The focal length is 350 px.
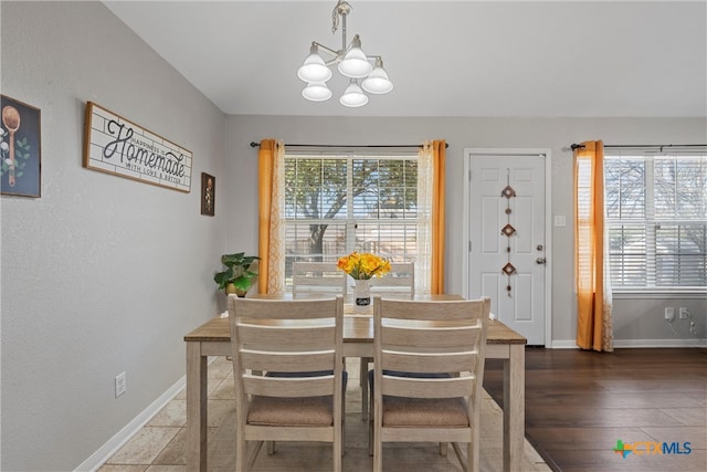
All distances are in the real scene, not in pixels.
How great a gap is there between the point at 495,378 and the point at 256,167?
10.1 feet

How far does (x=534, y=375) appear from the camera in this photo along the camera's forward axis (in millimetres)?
3029

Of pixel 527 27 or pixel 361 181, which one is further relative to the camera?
pixel 361 181

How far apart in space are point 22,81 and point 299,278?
1826 mm

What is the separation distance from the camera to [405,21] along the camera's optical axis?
264cm

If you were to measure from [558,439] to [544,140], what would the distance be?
291 centimetres

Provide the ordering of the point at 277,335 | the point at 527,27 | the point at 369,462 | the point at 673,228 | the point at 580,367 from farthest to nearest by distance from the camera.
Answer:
the point at 673,228, the point at 580,367, the point at 527,27, the point at 369,462, the point at 277,335

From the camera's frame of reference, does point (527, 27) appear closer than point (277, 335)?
No

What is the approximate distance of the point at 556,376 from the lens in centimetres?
300

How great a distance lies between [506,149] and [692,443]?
2.75 metres

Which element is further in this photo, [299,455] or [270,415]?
[299,455]

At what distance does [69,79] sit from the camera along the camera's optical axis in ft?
5.54

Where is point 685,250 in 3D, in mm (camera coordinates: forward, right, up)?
(3838, 3645, -158)

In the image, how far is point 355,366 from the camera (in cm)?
324

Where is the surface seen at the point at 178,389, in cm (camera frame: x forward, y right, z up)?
(275, -138, -121)

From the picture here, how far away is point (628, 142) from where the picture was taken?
3764 millimetres

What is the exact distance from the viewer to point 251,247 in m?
3.78

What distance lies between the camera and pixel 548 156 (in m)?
3.74

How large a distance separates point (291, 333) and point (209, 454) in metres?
1.12

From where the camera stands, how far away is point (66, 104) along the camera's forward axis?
168cm

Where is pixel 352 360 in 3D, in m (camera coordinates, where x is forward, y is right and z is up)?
(3.41, -0.01, -1.22)

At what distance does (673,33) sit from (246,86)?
3603 mm

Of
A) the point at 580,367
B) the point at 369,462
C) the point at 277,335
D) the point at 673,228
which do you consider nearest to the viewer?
the point at 277,335
